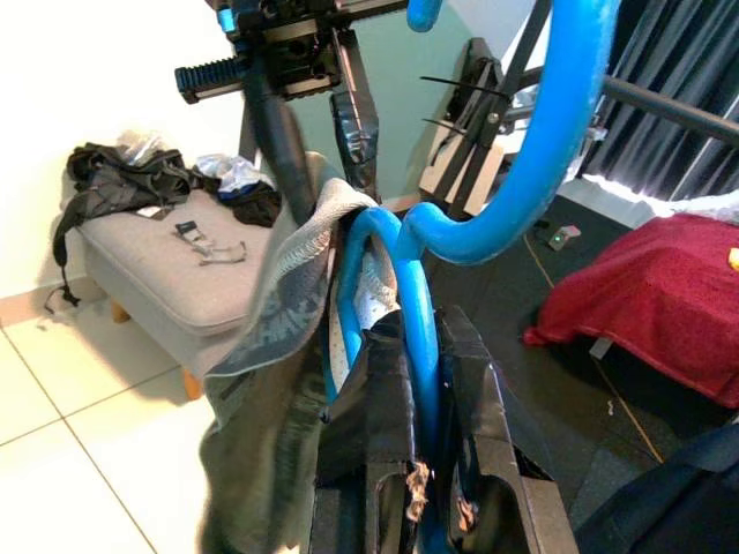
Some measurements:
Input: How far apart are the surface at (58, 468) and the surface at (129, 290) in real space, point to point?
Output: Around 34.6 centimeters.
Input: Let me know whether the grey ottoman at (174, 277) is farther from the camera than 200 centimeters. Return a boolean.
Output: False
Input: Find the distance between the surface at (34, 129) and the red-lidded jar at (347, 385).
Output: I can't find the red-lidded jar in this picture.
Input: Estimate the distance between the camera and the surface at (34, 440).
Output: Around 85.2 centimeters.
